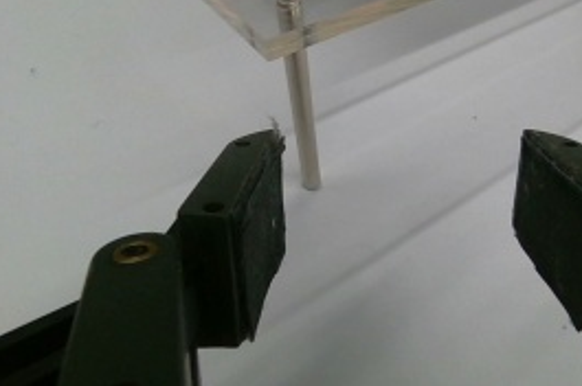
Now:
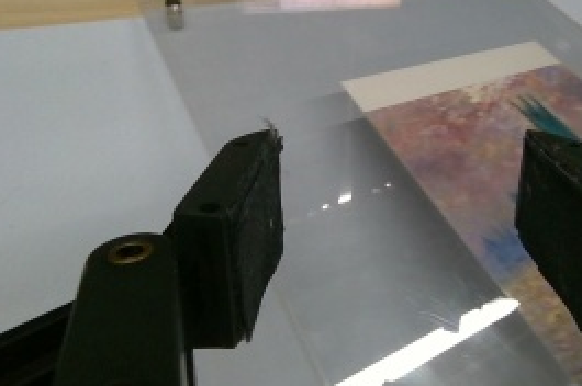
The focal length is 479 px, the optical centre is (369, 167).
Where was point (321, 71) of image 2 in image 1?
out of view
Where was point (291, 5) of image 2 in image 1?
out of view
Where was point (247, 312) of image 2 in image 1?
on the gripper
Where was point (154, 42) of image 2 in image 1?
out of view
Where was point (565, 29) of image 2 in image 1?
out of view
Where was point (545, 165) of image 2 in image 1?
on the gripper
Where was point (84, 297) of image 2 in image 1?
on the gripper
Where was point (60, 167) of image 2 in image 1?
out of view
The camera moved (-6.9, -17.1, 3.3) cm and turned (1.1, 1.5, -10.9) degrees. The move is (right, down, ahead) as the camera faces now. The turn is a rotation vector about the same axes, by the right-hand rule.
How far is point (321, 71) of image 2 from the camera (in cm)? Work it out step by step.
In image 1: out of view, so can't triangulate
Depth by eye ≈ 25.1 cm
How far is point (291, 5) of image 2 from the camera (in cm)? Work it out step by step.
In image 1: out of view, so can't triangulate
Depth by eye ≈ 27.4 cm
